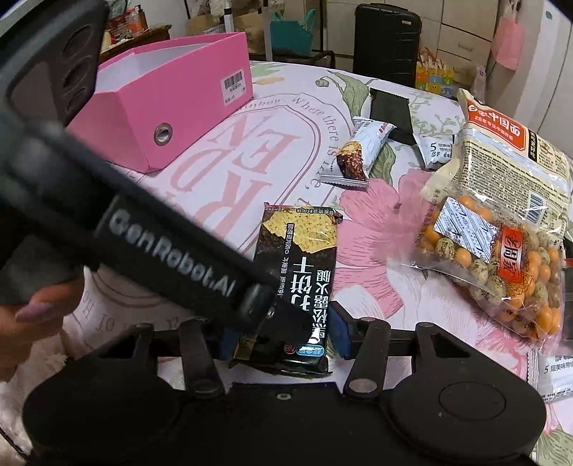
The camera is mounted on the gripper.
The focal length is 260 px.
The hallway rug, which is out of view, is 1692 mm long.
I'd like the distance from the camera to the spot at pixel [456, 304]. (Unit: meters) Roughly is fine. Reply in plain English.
In this image, the depth of the spot at pixel [456, 304] is roughly 0.16 meters.
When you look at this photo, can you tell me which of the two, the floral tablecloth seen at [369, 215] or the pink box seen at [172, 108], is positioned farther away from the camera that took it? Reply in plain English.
Seen from the camera, of the floral tablecloth seen at [369, 215] and the pink box seen at [172, 108] the further one is the pink box.
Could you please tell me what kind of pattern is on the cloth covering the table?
A floral pattern
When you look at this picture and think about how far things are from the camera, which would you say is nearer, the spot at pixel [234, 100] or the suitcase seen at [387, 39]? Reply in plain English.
Between the spot at pixel [234, 100] and the suitcase seen at [387, 39], the one that comes first in depth is the spot at pixel [234, 100].
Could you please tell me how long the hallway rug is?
The hallway rug is 1692 mm long.
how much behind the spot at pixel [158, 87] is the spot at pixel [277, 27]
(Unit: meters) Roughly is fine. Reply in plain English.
From the viewpoint, the spot at pixel [277, 27] is farther than the spot at pixel [158, 87] by approximately 0.86 meters.
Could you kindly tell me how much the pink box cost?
I'm sorry, but the price of the pink box can't be told from the photo.
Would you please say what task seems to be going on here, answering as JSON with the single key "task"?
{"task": "gripping a packet on the table"}
